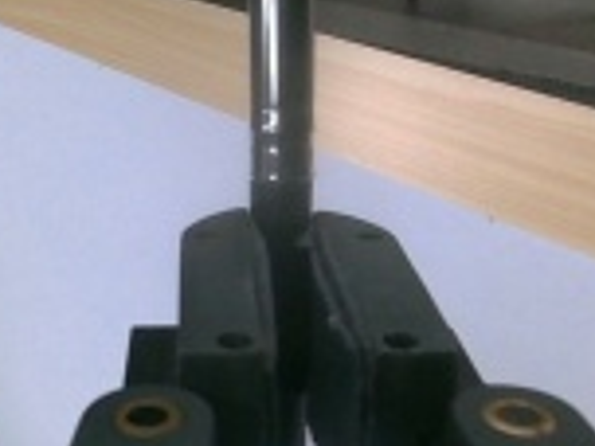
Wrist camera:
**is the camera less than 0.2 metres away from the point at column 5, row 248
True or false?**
false

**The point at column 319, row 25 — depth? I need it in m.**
1.807 metres

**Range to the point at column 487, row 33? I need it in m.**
1.700 metres

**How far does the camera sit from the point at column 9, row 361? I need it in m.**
0.259 metres

